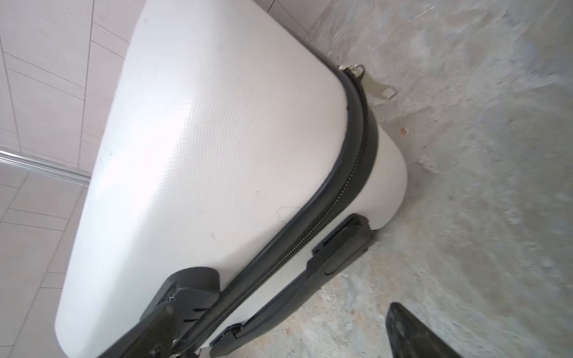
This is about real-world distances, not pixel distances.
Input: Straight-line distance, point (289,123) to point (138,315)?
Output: around 150 millimetres
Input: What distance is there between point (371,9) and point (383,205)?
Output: around 283 millimetres
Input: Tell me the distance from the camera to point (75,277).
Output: around 130 millimetres
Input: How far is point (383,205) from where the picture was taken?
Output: around 162 millimetres
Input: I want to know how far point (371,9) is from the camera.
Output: around 315 millimetres
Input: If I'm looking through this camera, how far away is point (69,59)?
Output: around 446 millimetres
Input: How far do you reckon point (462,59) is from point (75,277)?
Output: around 337 millimetres
